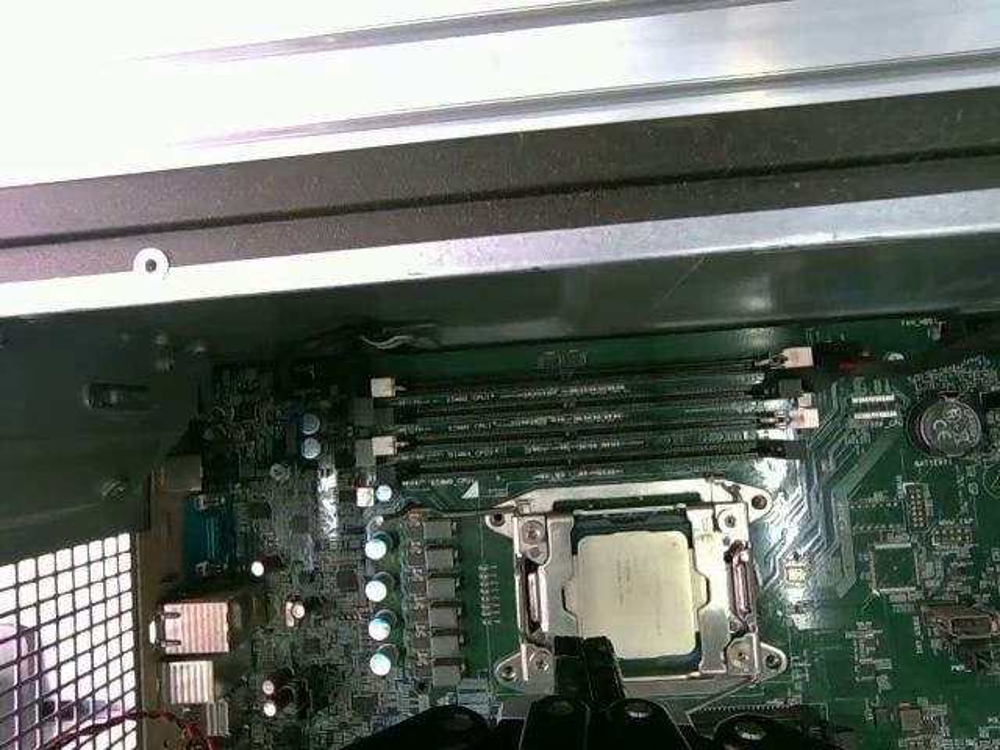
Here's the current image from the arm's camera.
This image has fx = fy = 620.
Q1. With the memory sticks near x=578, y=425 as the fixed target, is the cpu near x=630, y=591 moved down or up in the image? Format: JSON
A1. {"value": "up"}

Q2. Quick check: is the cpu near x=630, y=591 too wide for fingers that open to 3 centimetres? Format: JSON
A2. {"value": true}

